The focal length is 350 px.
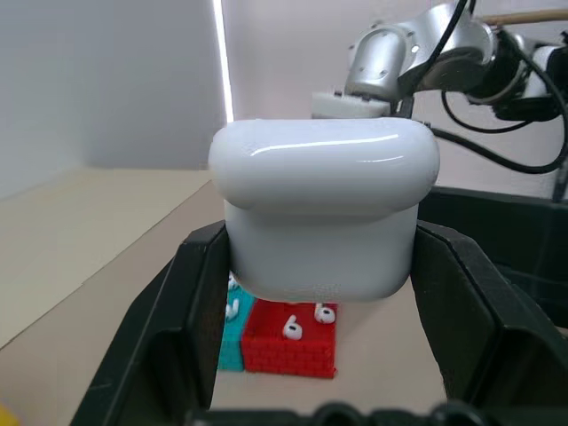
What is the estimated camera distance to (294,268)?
0.299 feet

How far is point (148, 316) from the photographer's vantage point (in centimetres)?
6.3

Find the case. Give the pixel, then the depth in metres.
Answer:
[323,209], 0.079 metres

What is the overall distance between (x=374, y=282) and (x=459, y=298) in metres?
0.024

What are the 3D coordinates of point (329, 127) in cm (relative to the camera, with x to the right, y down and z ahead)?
(1.0, -1.9, 7.8)

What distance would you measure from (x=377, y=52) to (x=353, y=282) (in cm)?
24.7

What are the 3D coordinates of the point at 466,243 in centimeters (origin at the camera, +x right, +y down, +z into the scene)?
(4.0, 0.7, 7.6)

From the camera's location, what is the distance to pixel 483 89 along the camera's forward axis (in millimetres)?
319

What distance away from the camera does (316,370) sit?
261 mm

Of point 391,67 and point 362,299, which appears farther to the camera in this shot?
point 391,67

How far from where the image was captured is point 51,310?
14.31 inches

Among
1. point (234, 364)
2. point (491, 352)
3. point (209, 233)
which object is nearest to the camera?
point (491, 352)

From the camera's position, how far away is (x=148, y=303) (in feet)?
0.212

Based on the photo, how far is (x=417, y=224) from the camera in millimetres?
92

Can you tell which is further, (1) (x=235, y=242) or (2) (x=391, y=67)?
(2) (x=391, y=67)

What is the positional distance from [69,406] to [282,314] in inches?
7.09

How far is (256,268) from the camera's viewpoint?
9.2 cm

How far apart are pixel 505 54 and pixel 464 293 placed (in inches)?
12.73
